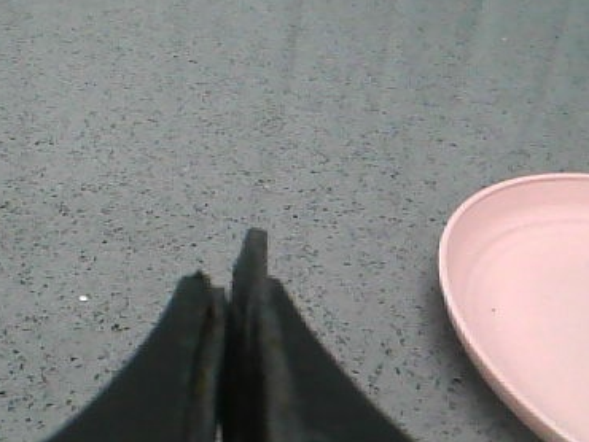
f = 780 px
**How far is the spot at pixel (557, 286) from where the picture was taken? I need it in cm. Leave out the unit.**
36.9

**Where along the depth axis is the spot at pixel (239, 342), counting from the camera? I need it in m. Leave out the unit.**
0.113

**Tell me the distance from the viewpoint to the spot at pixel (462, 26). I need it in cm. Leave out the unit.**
63.0

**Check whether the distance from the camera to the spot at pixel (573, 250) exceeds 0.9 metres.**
no

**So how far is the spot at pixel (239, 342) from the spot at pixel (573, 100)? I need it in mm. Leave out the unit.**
482

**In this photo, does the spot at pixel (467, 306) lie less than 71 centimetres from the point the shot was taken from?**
yes

